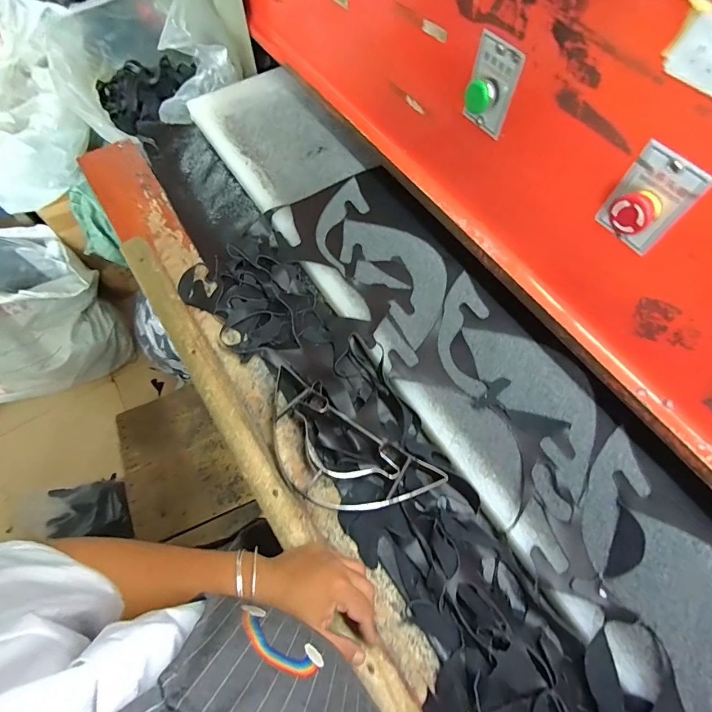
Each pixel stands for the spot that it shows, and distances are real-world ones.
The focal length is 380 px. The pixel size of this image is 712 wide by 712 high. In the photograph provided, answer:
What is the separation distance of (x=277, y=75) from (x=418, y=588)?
0.986 meters

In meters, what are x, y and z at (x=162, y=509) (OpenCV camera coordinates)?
(-0.642, 0.510, 1.277)

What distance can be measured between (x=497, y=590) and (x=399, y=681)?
0.488 ft

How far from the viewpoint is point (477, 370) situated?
1.785ft

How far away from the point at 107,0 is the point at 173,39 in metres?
0.183

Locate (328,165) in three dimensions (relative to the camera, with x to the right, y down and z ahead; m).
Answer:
(-0.051, -0.357, 0.721)

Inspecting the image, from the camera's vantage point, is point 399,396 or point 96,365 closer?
point 399,396

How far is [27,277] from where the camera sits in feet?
4.768

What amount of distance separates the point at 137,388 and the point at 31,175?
0.815 m

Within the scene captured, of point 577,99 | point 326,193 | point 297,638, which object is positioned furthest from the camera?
point 326,193

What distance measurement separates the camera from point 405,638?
16.84 inches

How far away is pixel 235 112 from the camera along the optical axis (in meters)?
0.789

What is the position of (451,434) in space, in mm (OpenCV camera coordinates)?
(126, 104, 507)

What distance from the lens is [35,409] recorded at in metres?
1.519

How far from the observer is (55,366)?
1415 millimetres

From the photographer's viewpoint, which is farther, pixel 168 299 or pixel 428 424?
pixel 168 299

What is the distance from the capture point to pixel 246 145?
74.9 centimetres

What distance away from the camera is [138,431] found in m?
1.398

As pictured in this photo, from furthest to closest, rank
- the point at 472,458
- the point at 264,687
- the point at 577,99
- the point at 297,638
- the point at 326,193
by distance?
the point at 326,193 → the point at 472,458 → the point at 577,99 → the point at 297,638 → the point at 264,687

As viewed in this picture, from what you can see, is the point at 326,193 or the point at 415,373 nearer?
the point at 415,373

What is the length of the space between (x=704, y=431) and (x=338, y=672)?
1.481 feet

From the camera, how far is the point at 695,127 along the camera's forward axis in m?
0.303

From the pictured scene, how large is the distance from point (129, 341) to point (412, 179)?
1.497m
